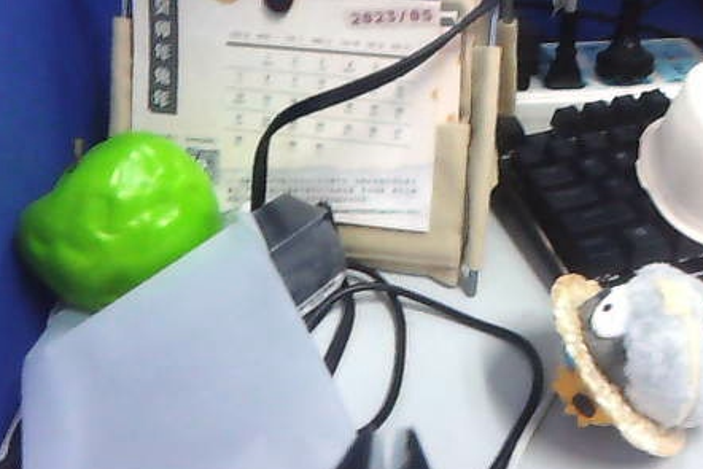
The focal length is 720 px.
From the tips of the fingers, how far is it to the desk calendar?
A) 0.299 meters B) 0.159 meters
A
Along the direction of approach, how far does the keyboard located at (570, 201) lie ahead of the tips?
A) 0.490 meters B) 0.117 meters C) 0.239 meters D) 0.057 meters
C
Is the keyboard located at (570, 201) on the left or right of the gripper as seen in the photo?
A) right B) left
A
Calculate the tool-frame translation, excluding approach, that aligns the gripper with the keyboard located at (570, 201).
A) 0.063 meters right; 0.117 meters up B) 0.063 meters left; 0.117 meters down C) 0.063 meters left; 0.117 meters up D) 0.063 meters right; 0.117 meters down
D
